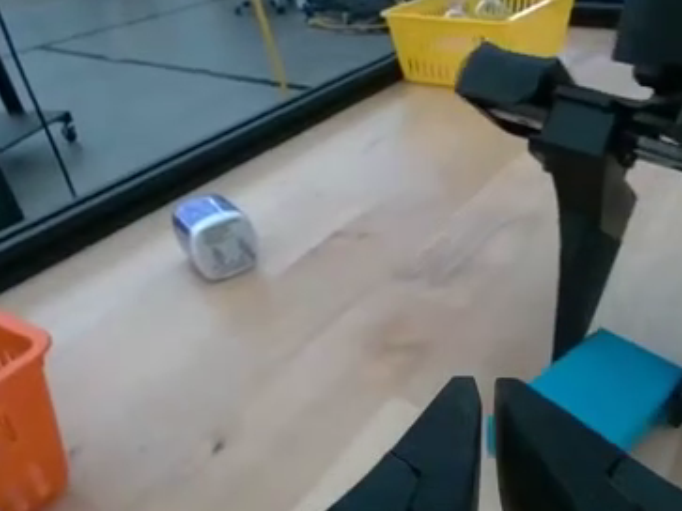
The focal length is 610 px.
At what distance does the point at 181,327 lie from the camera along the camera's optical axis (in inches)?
10.67

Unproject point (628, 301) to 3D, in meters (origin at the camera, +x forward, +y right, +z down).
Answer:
(0.241, 0.121, 0.019)

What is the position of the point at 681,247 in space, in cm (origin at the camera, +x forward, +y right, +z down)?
(26.8, 16.0, -0.4)

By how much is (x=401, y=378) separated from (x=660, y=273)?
5.07 inches

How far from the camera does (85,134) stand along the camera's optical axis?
301.4 centimetres

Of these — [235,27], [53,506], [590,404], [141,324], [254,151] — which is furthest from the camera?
[235,27]

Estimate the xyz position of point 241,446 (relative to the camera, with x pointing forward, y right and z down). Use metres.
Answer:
(0.208, -0.033, 0.065)

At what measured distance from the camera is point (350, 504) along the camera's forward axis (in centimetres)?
6.2

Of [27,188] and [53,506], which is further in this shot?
[27,188]

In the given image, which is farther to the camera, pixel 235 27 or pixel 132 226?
pixel 235 27

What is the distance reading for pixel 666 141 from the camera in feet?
0.60

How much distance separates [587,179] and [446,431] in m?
0.13

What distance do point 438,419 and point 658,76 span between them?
0.13 metres

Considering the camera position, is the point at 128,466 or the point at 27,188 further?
the point at 27,188

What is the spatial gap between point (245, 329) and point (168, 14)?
5.32m

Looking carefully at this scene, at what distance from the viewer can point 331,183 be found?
1.228 ft

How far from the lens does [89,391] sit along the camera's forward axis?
24.5 centimetres

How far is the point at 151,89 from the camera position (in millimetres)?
3541

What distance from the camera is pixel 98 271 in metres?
0.32

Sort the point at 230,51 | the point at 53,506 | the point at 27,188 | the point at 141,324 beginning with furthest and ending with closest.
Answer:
the point at 230,51 > the point at 27,188 > the point at 141,324 > the point at 53,506

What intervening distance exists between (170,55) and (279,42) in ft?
2.25

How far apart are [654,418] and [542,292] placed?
87 millimetres

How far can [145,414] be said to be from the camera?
9.00 inches
